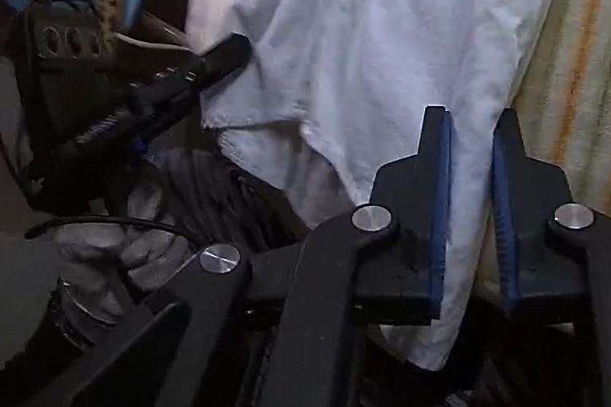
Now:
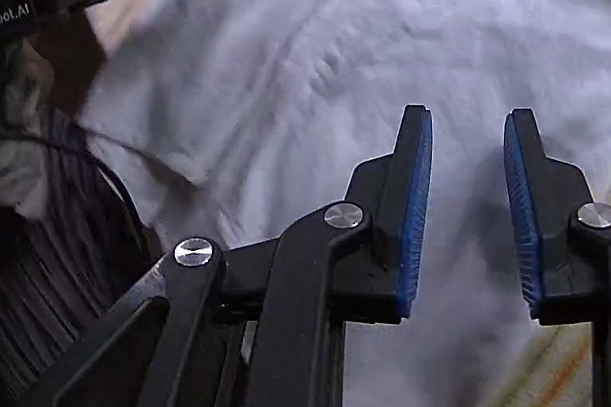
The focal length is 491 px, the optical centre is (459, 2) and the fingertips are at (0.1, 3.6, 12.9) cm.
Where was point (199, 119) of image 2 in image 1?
[287, 64]
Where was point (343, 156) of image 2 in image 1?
[379, 30]
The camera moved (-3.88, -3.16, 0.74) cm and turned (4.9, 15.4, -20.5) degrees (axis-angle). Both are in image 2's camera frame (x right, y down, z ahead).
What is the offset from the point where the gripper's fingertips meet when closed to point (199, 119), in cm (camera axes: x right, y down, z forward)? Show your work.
In image 1: (287, 64)
Lens distortion: too large to triangulate
Estimated depth ≈ 17.0 cm
Right of the camera ≈ -10.3 cm
Down from the camera ≈ 4.6 cm
From the fingertips = (right, down, depth) − fingertips = (-10.3, 4.6, 17.0) − (0.1, 3.6, 12.9) = (-10.4, 1.0, 4.1) cm
Between the fingers? no
